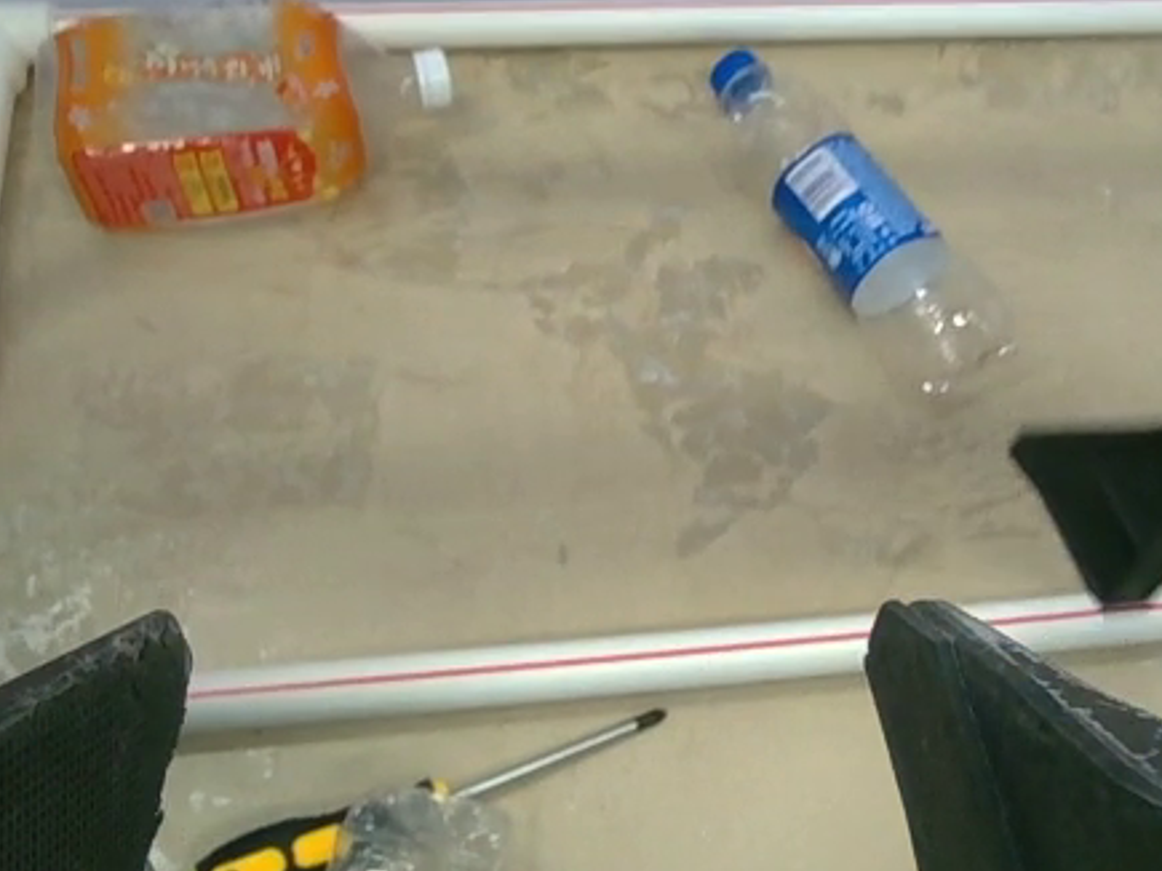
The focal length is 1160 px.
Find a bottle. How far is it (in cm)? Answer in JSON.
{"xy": [928, 303], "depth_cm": 58.7}
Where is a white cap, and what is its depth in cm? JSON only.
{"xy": [431, 65], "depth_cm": 59.5}
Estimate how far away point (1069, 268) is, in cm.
63.6
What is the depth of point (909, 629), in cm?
13.6
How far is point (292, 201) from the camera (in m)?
0.58
